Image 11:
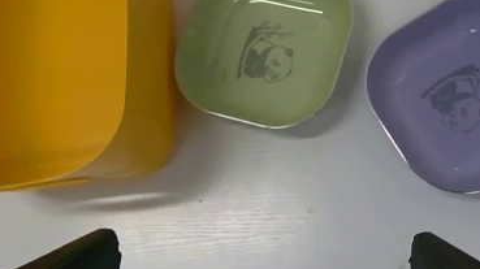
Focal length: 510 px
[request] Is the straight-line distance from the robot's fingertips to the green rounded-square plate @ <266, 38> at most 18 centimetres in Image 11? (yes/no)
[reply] No
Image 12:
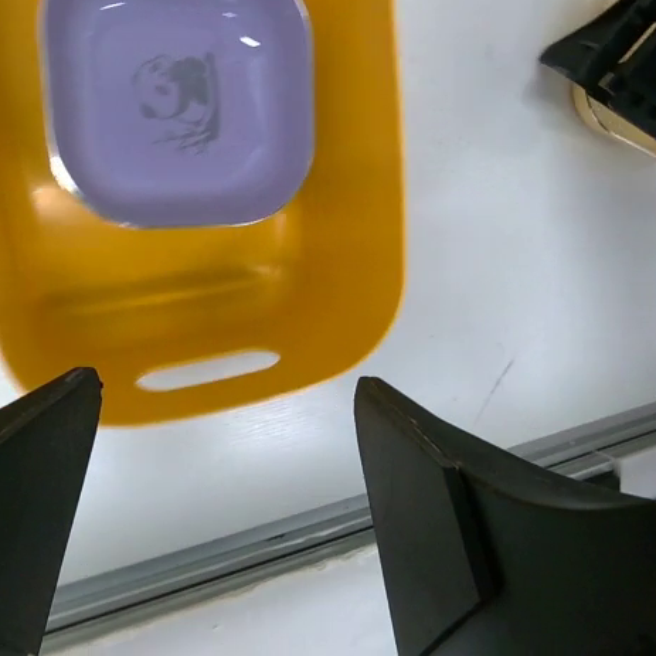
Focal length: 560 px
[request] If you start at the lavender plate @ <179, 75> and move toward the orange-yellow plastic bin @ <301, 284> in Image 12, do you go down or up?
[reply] Down
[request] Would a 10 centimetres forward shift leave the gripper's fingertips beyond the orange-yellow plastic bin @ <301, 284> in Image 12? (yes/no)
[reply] No
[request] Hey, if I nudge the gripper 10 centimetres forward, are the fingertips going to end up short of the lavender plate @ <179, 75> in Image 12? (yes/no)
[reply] Yes
